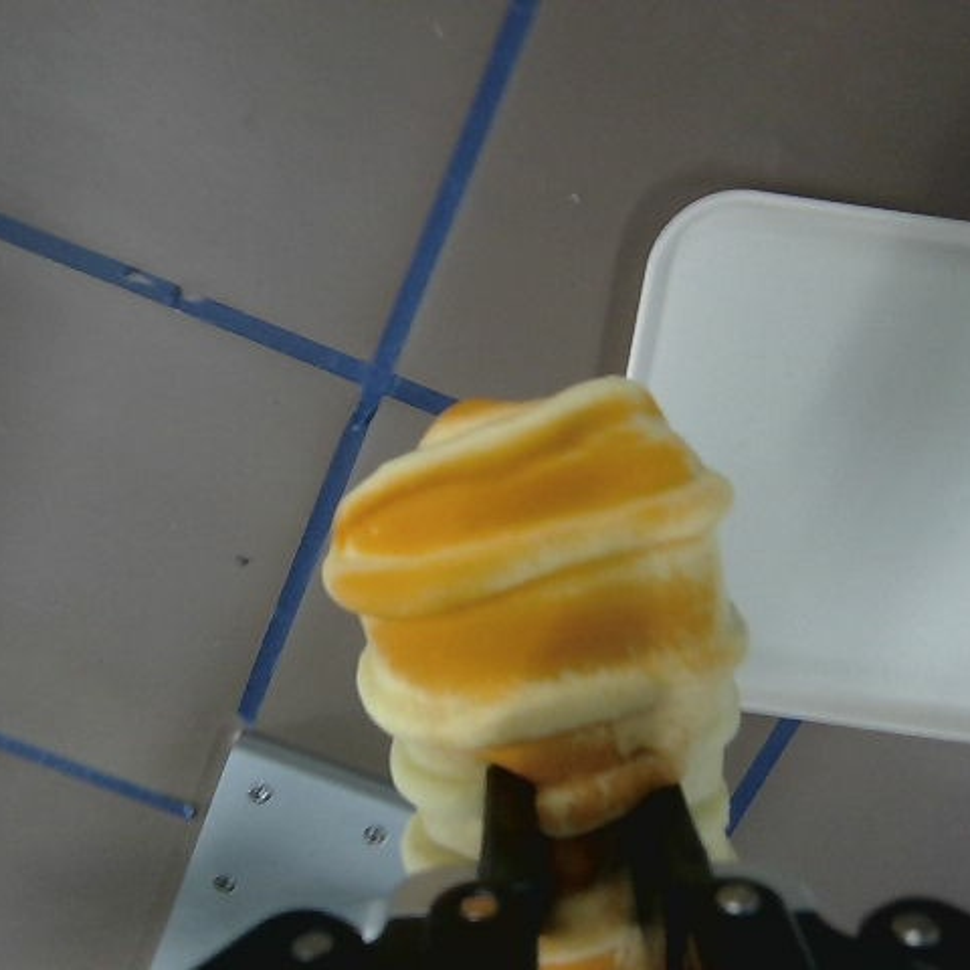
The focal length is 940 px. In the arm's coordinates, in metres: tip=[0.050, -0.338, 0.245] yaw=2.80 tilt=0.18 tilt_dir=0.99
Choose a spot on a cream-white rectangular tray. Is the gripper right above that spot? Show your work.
Cream-white rectangular tray: pixel (918, 393)
Going straight down, the gripper lands at: (580, 823)
Gap right in the image ≈ 0.144 m
Gap up in the image ≈ 0.026 m
Image right, in the arm's axes = (cos(yaw), sin(yaw)) = (cos(2.80), sin(2.80)) = (-0.942, 0.335)
Image up, in the arm's axes = (-sin(yaw), cos(yaw)) = (-0.335, -0.942)
Move = gap right × image right + gap up × image up = 0.144 × (-0.942, 0.335) + 0.026 × (-0.335, -0.942) = (-0.144, 0.024) m
New position = tip + move = (0.050, -0.338) + (-0.144, 0.024) = (-0.094, -0.314) m
Length of the move = √((-0.144)² + 0.024²) = 0.146 m
Lined up (within 0.02 m)? 0.146 ≥ 0.02, so no
